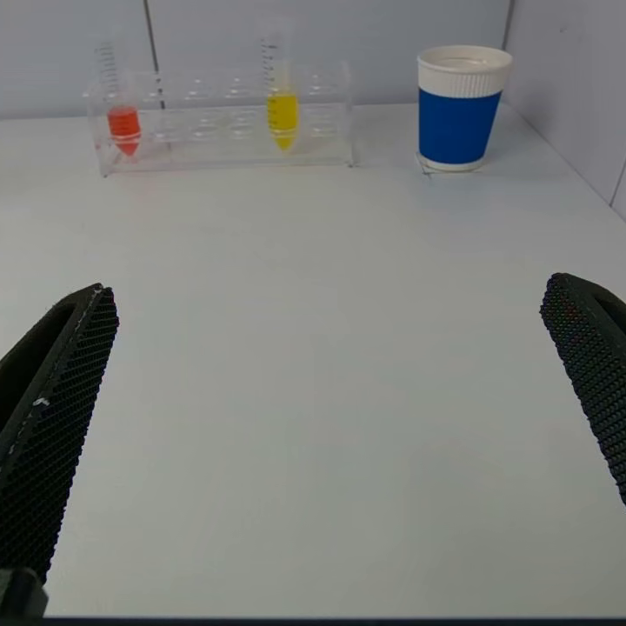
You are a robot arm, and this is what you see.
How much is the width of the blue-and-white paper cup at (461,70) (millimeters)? To grasp the blue-and-white paper cup at (461,70), the gripper must open about 63mm.
